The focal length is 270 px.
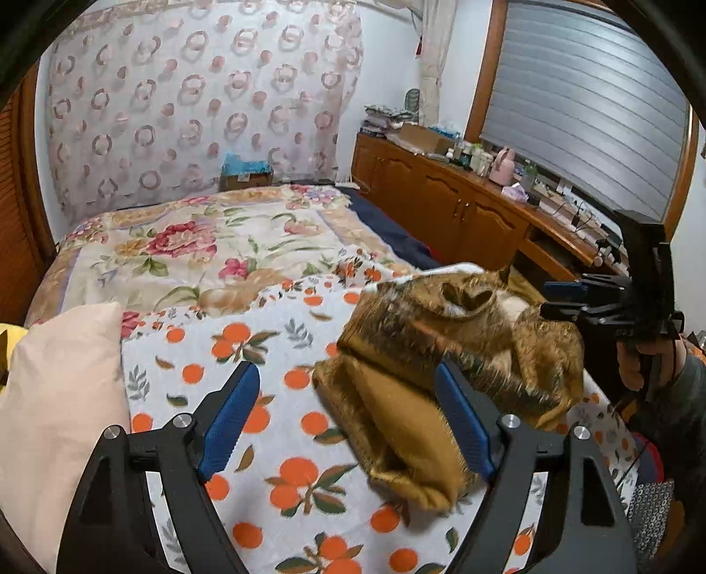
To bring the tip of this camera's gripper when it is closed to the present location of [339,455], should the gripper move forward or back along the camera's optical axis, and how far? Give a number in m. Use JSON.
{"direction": "forward", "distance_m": 0.044}

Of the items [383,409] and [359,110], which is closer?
[383,409]

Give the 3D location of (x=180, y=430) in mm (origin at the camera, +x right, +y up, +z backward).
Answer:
(-50, -40, -65)

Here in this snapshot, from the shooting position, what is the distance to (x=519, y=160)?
129.8 cm

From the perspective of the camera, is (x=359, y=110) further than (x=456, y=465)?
Yes

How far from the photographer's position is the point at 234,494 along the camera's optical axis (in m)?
0.135

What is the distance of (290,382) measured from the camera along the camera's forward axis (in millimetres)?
214

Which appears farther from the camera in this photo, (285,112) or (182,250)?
(285,112)

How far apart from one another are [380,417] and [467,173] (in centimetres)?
160.5

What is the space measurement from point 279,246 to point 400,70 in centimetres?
195.9

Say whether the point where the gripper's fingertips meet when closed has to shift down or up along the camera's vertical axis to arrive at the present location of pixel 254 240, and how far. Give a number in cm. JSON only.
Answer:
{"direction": "up", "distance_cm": 21.7}

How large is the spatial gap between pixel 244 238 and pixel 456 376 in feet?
2.803

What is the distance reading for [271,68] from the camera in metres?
1.244

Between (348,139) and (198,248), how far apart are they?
1.626m

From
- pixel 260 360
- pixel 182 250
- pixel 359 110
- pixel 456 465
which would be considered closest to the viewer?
pixel 456 465

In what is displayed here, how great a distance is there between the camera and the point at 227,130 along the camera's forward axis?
140.4 centimetres

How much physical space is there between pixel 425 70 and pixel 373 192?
110.1 centimetres

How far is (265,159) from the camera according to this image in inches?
65.54

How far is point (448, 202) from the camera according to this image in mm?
1394

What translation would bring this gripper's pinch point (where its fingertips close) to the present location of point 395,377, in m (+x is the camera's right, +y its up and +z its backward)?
(0.032, -0.018, -0.041)

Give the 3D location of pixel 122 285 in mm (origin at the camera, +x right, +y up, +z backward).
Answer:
(-619, 34, -568)

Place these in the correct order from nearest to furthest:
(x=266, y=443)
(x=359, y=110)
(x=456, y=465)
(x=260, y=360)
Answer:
(x=456, y=465)
(x=266, y=443)
(x=260, y=360)
(x=359, y=110)

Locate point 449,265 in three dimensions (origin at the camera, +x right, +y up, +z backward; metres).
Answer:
(0.605, 0.188, -1.511)

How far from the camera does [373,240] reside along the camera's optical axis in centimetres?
96.7

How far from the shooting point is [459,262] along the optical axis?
1437mm

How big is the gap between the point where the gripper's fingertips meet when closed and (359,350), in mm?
48

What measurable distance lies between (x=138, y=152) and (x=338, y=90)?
1423 millimetres
